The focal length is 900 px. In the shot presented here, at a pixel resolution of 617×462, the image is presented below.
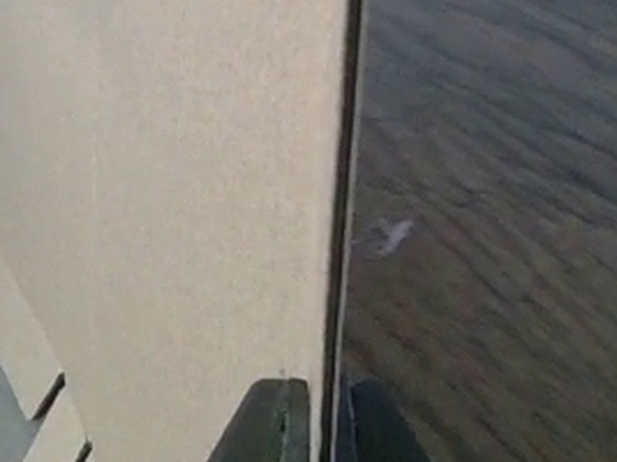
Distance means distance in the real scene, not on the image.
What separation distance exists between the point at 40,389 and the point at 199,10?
0.193 meters

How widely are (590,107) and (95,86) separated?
0.413 feet

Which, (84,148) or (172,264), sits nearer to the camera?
(172,264)

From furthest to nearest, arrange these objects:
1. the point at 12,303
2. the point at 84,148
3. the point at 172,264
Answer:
1. the point at 12,303
2. the point at 84,148
3. the point at 172,264

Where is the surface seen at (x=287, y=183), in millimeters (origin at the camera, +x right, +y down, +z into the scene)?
(-3, -6, 112)

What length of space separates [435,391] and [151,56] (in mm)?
111

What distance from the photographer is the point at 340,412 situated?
0.086m

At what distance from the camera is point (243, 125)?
12.3 centimetres

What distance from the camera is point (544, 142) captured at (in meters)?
0.236

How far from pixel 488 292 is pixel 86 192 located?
0.327 ft

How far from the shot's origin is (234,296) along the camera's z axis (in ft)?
0.443

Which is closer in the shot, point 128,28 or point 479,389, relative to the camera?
point 128,28

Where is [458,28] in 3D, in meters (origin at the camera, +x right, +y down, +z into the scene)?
(0.046, -0.063, 0.274)

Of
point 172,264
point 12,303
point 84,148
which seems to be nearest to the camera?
point 172,264

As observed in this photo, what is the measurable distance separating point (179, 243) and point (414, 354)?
9.1 cm

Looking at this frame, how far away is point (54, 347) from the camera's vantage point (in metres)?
0.284

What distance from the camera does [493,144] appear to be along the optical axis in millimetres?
245

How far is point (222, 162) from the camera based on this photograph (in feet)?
0.433

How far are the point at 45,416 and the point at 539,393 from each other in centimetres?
16.4

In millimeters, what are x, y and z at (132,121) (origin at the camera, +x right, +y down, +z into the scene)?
(-33, -21, 170)

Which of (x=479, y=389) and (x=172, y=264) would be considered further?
(x=479, y=389)

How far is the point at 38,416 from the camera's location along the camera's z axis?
298 millimetres

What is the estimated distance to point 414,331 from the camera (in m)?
0.232
